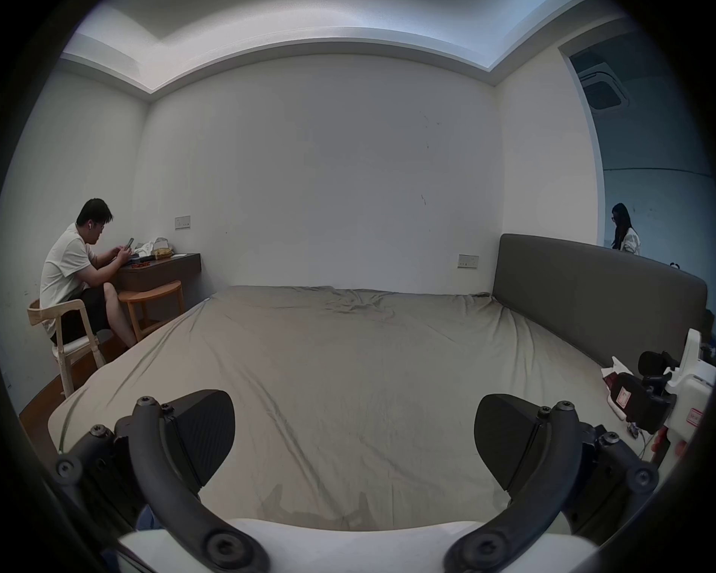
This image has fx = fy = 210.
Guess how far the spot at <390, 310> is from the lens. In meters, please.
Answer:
Approximately 1.137 m.
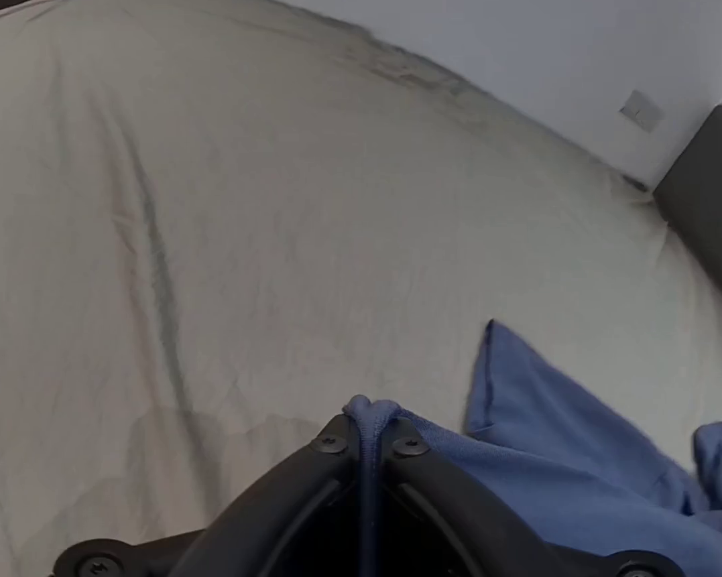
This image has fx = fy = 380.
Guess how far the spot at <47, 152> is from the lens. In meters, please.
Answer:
Approximately 0.263 m.
